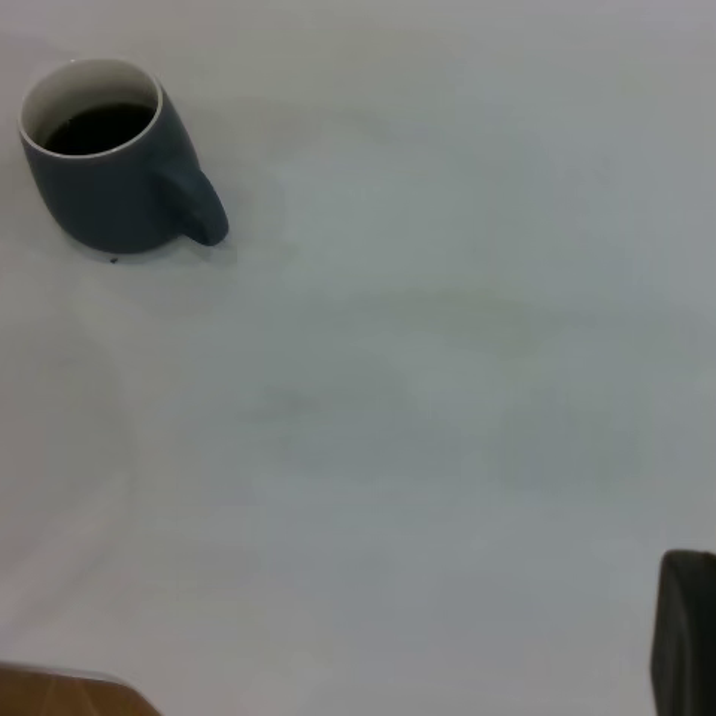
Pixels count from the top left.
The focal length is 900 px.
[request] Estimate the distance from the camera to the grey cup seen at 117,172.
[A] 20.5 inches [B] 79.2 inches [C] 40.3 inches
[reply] [A] 20.5 inches
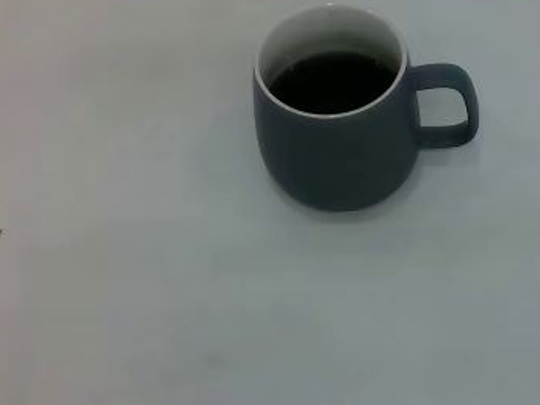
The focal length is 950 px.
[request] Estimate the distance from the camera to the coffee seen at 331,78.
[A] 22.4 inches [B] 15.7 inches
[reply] [A] 22.4 inches
